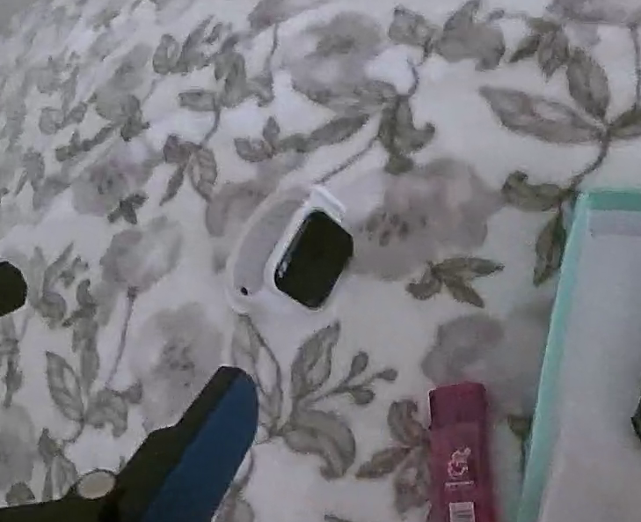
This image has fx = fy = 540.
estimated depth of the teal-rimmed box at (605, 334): 16.9 centimetres
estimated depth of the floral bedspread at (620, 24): 21.4 centimetres
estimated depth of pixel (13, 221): 39.7 centimetres
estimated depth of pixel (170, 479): 7.9 centimetres
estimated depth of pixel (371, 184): 24.4 centimetres
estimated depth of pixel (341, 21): 30.5 centimetres
